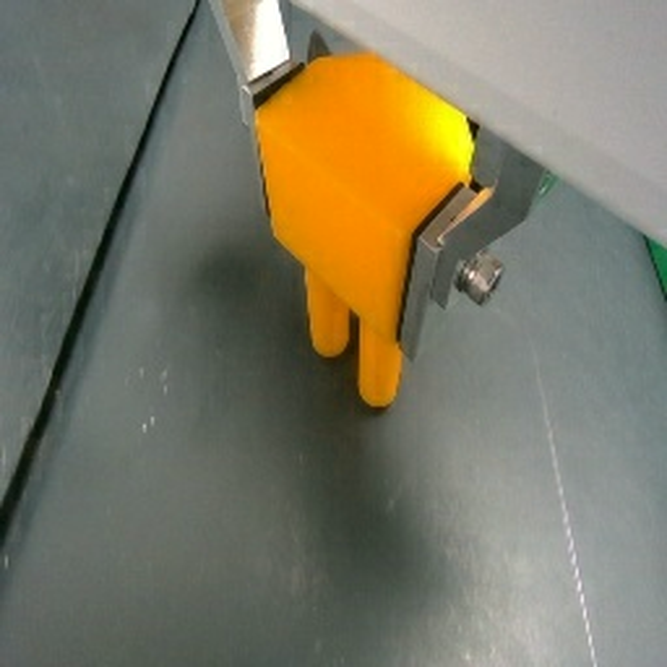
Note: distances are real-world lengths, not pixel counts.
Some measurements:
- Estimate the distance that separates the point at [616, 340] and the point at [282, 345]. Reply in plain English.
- The actual distance between the point at [616, 340] and the point at [282, 345] is close to 6.9in.
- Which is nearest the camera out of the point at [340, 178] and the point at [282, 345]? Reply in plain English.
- Weighing the point at [340, 178] against the point at [282, 345] for camera distance, the nearer is the point at [340, 178].
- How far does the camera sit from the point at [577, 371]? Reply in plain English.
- The depth of the point at [577, 371] is 8.1in.
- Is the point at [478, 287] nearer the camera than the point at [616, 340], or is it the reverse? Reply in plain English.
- Between the point at [478, 287] and the point at [616, 340], the one that comes first in depth is the point at [478, 287].
